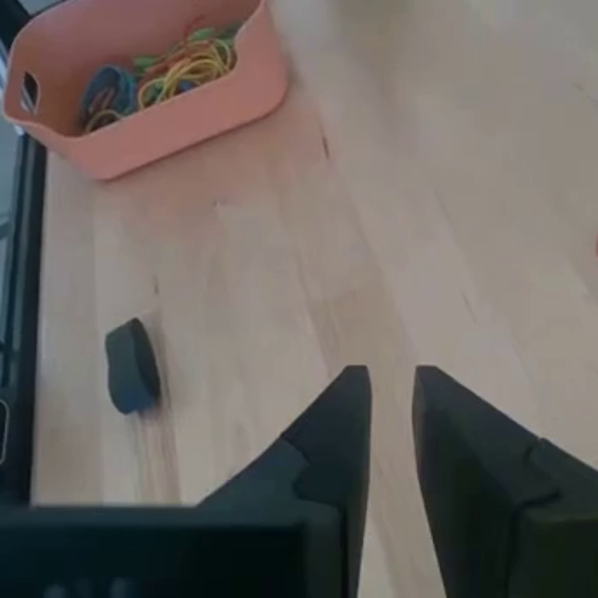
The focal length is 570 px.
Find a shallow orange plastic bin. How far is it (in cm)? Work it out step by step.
Location: (101, 28)
Opposite edges: (6, 86), (285, 86)
Span in the image = 285 - 6 = 279 px
Real span: about 20.9 cm
Depth = focal length * real span / span in the image = 570 * 20.9 / 279 = 42.7 cm
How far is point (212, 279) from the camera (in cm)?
36.6
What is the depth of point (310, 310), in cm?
33.2
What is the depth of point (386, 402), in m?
0.289
